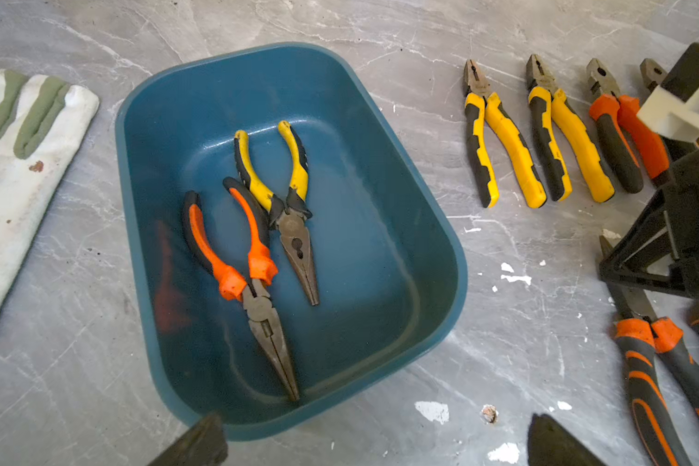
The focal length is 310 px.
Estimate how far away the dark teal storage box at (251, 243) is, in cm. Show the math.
Actual size ≈ 16.6 cm
Edges: (134, 271), (435, 201)
Apparent size = sqrt((435 - 134)^2 + (271 - 201)^2) = 309 px
Depth = focal length * actual size / apparent size = 310 * 16.6 / 309 = 16.7 cm
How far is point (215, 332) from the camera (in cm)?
20.6
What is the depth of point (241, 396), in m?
0.19
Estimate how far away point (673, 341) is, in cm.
21.0
